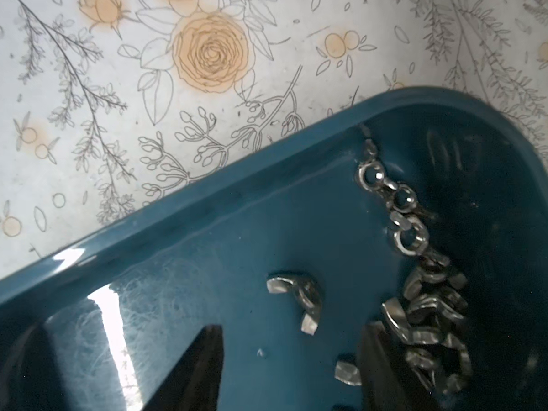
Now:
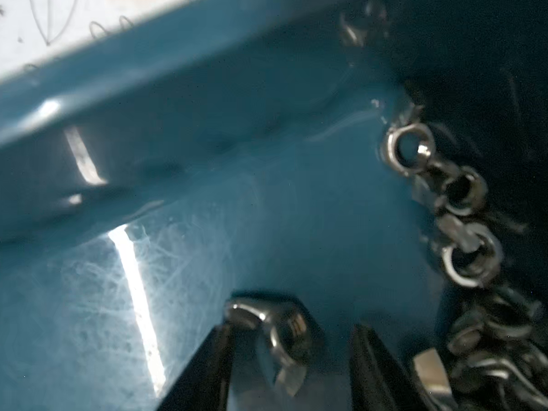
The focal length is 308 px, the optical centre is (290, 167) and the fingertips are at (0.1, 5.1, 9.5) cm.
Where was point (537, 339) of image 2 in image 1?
[453, 284]
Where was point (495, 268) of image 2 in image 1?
[425, 243]
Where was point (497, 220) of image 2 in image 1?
[423, 214]
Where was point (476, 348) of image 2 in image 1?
[420, 293]
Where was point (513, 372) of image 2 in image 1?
[442, 304]
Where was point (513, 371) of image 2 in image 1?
[442, 303]
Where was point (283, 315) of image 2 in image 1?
[303, 283]
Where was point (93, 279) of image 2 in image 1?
[183, 269]
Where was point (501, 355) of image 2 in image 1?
[434, 295]
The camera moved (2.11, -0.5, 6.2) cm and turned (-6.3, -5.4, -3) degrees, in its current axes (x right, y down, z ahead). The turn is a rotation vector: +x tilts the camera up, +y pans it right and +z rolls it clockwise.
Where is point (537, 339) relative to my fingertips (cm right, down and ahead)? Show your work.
In image 1: (453, 284)
Lens distortion: small
Corrected for the turn = (453, 284) rotated by (6.3, 5.4, 3) degrees = (479, 261)
Shift in y = 261 − 339 = -78 px
Pixels from centre = 261 − 167 = 94 px
Depth = (focal length × move down − pixels from centre × move ahead) ÷ shift = (308 × (-0.5) − 94 × 6.2) ÷ (-78) = (-154 − 582.8) ÷ (-78) = -736.8 ÷ (-78) = 9.4 cm
Right of the camera ≈ 7.6 cm
Down from the camera ≈ 5.0 cm
From the fingertips = (right, down, depth) − fingertips = (7.6, 5.0, 9.4) − (0.1, 5.1, 9.5) = (7.5, -0.1, -0.1) cm
Between the fingers? no
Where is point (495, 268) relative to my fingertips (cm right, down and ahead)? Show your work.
In image 1: (425, 243)
Lens distortion: small
Corrected for the turn = (425, 243) rotated by (6.3, 5.4, 3) degrees = (454, 218)
Shift in y = 218 − 268 = -50 px
Pixels from centre = 218 − 167 = 51 px
Depth = (focal length × move down − pixels from centre × move ahead) ÷ shift = (308 × (-0.5) − 51 × 6.2) ÷ (-50) = (-154 − 316.2) ÷ (-50) = -470.2 ÷ (-50) = 9.4 cm
Right of the camera ≈ 6.3 cm
Down from the camera ≈ 2.9 cm
From the fingertips = (right, down, depth) − fingertips = (6.3, 2.9, 9.4) − (0.1, 5.1, 9.5) = (6.2, -2.2, -0.1) cm
Between the fingers? no
